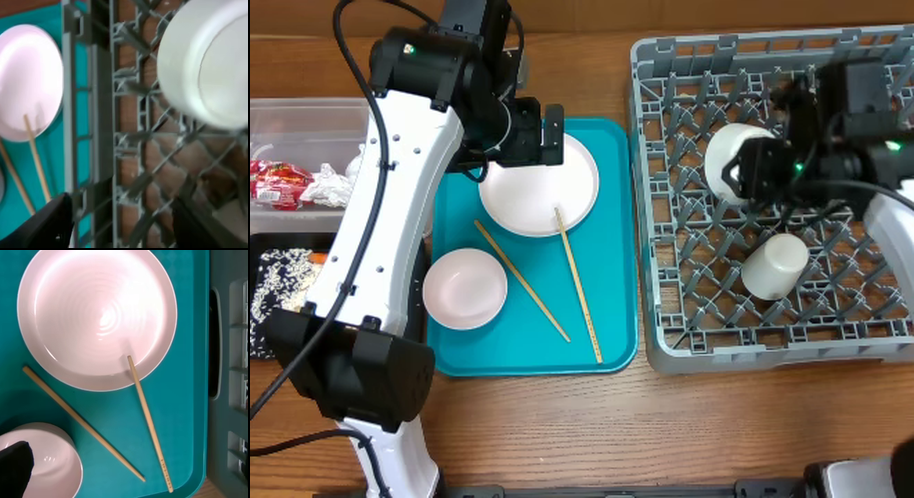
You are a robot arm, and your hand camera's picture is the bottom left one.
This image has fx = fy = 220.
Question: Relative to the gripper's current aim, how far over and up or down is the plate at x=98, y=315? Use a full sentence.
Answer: Getting the TCP in line with the plate at x=98, y=315 takes 5.2 cm to the left and 1.5 cm up.

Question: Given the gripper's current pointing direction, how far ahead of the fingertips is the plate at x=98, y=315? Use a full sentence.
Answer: The along-axis distance from the fingertips to the plate at x=98, y=315 works out to 21.2 cm.

